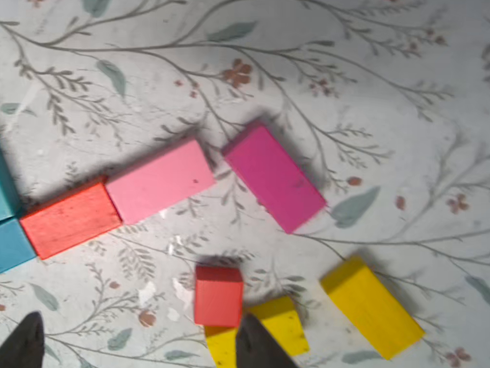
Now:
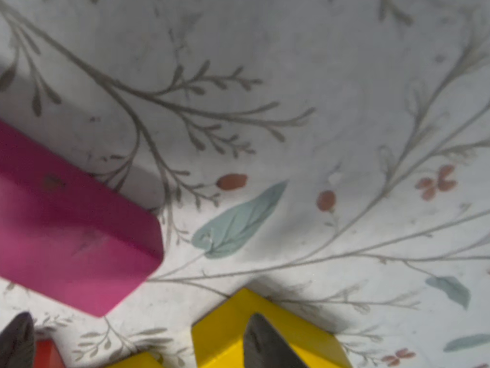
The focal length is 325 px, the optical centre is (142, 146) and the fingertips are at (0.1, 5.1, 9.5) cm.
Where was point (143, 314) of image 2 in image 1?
[294, 261]
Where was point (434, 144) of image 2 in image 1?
[452, 180]
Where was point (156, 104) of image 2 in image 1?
[328, 137]
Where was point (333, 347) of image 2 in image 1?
[411, 327]
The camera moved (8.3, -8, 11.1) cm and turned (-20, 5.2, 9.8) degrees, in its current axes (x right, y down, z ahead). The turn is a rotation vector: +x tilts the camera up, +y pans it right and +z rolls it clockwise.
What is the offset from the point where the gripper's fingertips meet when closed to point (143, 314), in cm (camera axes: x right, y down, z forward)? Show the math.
Match in image 1: (294, 261)
Lens distortion: small
With the camera's turn undone = (294, 261) rotated by (20, -5.2, -9.8) degrees = (260, 119)
Parallax in y = 119 - 314 = -195 px
Pixels from centre = 119 - 146 = -27 px
Depth = (focal length × move down - pixels from centre × move ahead) / parallax = (325 × (-8) - (-27) × 11.1) / (-195) = (-2600 - (-299.7)) / (-195) = -2300.3 / (-195) = 11.8 cm
Right of the camera ≈ 0.0 cm
Down from the camera ≈ 5.7 cm
From the fingertips = (right, down, depth) - fingertips = (0.0, 5.7, 11.8) - (0.1, 5.1, 9.5) = (-0.1, 0.6, 2.3) cm
Between the fingers? no
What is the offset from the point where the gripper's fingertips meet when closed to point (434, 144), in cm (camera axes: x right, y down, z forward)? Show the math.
Match in image 1: (452, 180)
Lens distortion: small
With the camera's turn undone = (452, 180) rotated by (20, -5.2, -9.8) degrees = (406, 17)
Parallax in y = 17 - 144 = -127 px
Pixels from centre = 17 - 146 = -129 px
Depth = (focal length × move down - pixels from centre × move ahead) / parallax = (325 × (-8) - (-129) × 11.1) / (-127) = (-2600 - (-1431.9)) / (-127) = -1168.1 / (-127) = 9.2 cm
Right of the camera = (x - centre x) × depth / focal length = (434 - 142) × 9.2 / 325 = 8.3 cm
Down from the camera = (y - centre y) × depth / focal length = (144 - 146) × 9.2 / 325 = -0.1 cm
From the fingertips = (right, down, depth) - fingertips = (8.3, -0.1, 9.2) - (0.1, 5.1, 9.5) = (8.2, -5.2, -0.3) cm
Between the fingers? no
